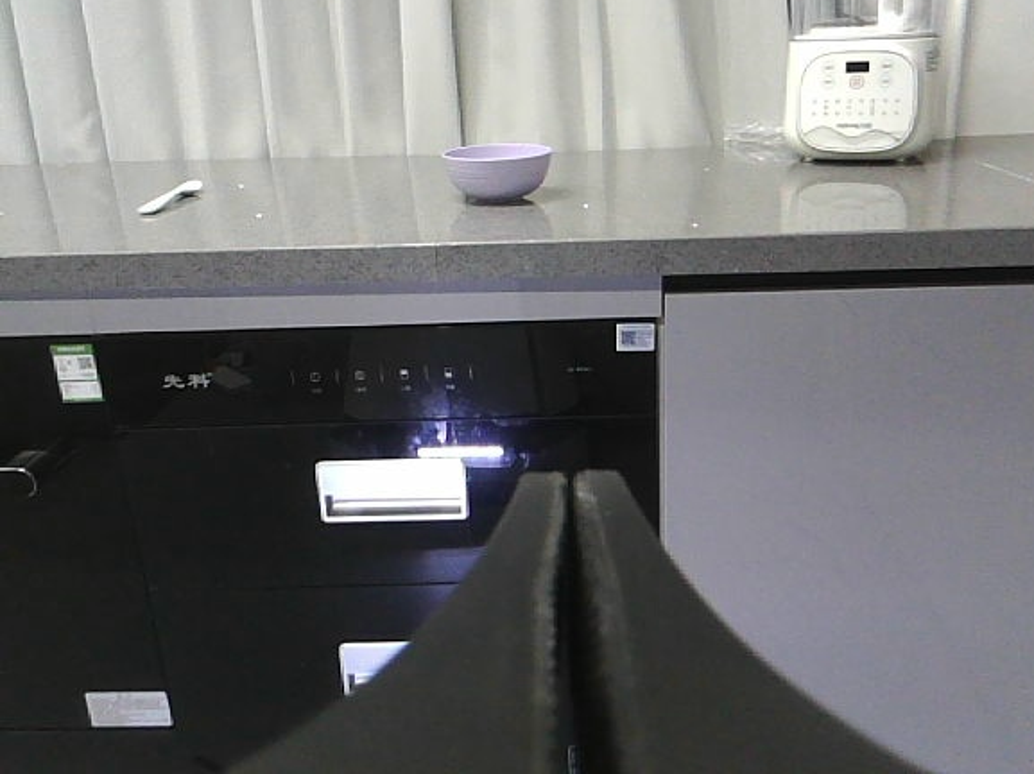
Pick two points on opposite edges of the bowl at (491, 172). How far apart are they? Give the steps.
Real size ~ 11.2 cm
Edge pixels: (448, 172), (545, 172)
Size in pixels = 545 - 448 = 97 px
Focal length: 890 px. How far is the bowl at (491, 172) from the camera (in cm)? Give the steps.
Depth = focal length * real size / size in pixels = 890 * 11.2 / 97 = 102.8 cm
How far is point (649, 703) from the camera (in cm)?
6.7
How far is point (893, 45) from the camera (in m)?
1.145
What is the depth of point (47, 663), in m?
1.056
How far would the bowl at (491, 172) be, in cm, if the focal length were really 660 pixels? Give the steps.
Depth = focal length * real size / size in pixels = 660 * 11.2 / 97 = 76.2 cm
